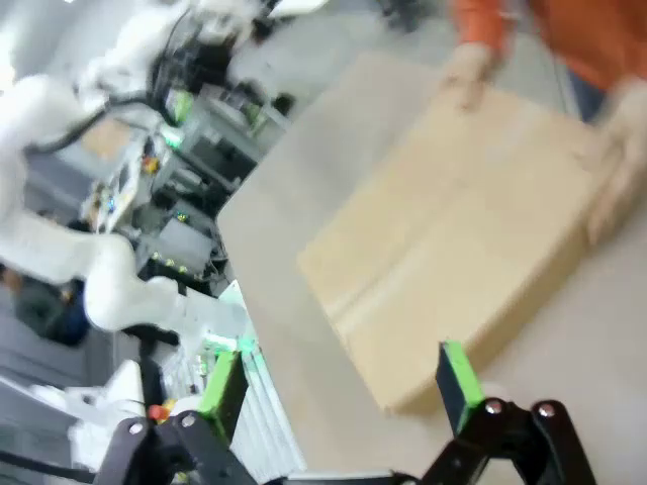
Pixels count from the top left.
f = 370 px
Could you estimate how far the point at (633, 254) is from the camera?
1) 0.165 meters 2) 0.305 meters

2)

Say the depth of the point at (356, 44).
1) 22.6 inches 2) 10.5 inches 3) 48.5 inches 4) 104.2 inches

4)

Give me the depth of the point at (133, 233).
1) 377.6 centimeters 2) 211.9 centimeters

2)

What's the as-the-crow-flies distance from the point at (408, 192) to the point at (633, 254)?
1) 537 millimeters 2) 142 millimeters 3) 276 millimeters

3)

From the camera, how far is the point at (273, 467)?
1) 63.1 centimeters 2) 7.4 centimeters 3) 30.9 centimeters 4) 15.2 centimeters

1)

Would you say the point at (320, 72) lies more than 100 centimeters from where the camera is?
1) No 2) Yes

2)

